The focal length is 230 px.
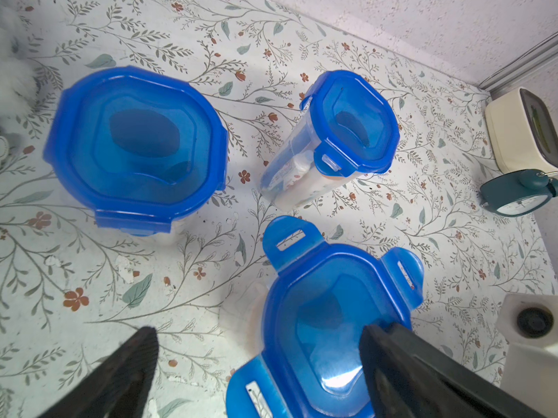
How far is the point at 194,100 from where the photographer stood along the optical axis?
141mm

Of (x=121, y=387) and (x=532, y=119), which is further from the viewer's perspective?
(x=532, y=119)

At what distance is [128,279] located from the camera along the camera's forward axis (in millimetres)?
218

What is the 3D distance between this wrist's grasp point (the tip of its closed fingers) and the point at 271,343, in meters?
0.03

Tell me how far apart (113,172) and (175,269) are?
0.481ft

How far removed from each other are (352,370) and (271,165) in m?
0.20

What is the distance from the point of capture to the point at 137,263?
225 millimetres

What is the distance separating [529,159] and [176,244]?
70.6cm

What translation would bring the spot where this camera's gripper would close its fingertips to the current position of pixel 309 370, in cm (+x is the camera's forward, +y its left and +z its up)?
(2.2, -2.1, -2.6)

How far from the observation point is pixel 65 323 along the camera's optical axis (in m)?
0.19

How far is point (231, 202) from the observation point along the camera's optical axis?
28.0cm

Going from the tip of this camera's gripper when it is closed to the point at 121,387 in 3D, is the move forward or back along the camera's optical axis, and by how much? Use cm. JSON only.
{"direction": "back", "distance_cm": 2.7}

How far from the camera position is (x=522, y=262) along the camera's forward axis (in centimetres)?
50.1

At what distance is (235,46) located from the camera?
1.137 feet

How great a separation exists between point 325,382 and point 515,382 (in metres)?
0.13

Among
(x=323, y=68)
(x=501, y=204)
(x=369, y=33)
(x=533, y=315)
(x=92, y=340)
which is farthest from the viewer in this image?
(x=369, y=33)

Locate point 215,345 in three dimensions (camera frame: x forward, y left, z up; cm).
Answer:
(23.4, 6.5, -12.9)

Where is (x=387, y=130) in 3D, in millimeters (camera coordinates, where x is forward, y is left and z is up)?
(205, -91, 63)

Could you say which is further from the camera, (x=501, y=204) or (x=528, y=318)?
(x=501, y=204)

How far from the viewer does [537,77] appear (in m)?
0.64

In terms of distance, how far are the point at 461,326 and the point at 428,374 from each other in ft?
1.36

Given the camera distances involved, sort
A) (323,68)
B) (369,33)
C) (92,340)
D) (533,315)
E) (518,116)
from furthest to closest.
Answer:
(518,116) → (369,33) → (323,68) → (92,340) → (533,315)

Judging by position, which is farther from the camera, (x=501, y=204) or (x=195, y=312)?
(x=501, y=204)

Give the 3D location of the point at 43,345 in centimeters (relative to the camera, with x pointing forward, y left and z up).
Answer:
(18.2, 19.5, -10.6)

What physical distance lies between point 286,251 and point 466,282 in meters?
0.43

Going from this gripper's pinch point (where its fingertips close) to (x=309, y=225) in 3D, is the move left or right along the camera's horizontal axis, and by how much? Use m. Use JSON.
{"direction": "right", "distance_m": 0.023}

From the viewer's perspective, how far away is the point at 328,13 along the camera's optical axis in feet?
1.55
